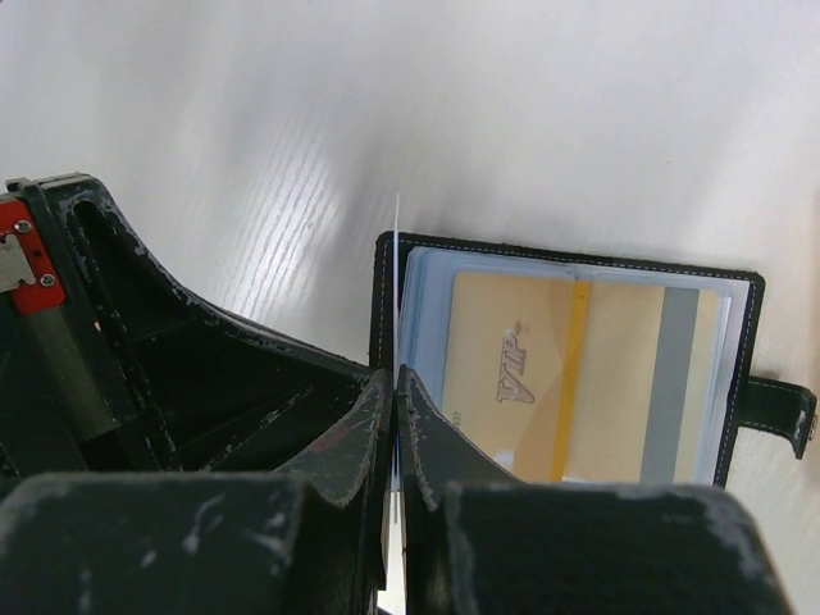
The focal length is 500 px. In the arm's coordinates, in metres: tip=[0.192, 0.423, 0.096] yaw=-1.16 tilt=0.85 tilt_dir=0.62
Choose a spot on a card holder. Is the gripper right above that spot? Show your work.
Card holder: pixel (773, 406)
Where the gripper would land: (426, 359)
Offset right in the picture: about 0.131 m
Offset up in the picture: about -0.017 m
Picture right, in the arm's axes = (cos(yaw), sin(yaw)) = (cos(-1.16), sin(-1.16)) = (0.399, -0.917)
Picture up, in the arm's axes = (-sin(yaw), cos(yaw)) = (0.917, 0.399)
Move = offset right * picture right + offset up * picture up = 0.131 * (0.399, -0.917) + (-0.017) * (0.917, 0.399) = (0.037, -0.127) m
Target = tip + move = (0.192, 0.423) + (0.037, -0.127) = (0.229, 0.296) m
Length of the move = sqrt(0.037^2 + (-0.127)^2) = 0.132 m
Lined up (within 0.02 m)? 0.132 >= 0.02, so no
